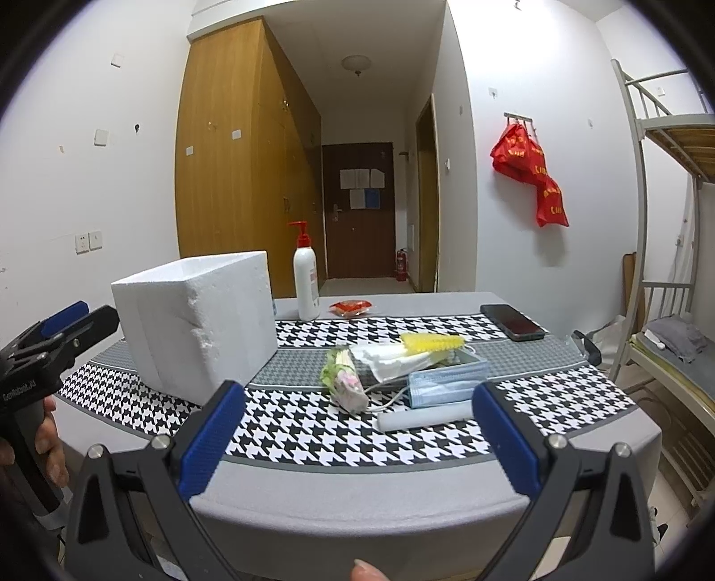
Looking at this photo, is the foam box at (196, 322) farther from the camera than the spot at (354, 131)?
No
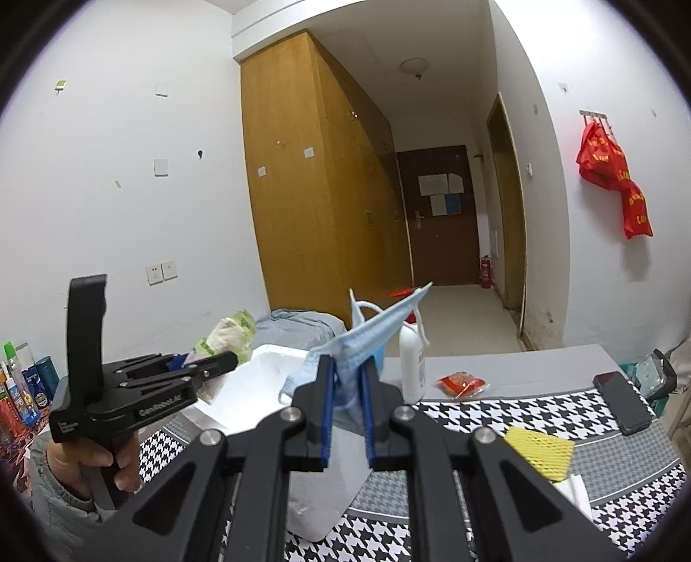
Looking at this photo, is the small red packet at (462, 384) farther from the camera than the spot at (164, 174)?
No
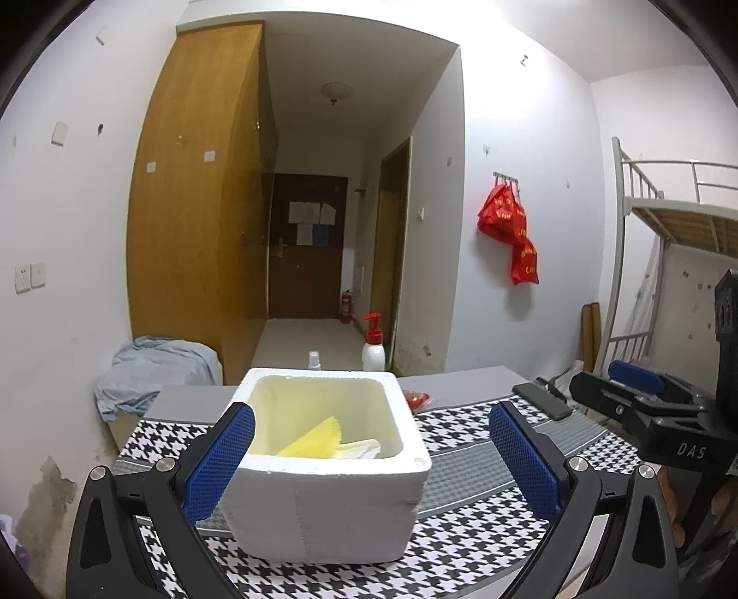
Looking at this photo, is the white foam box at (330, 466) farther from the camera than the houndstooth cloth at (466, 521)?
No
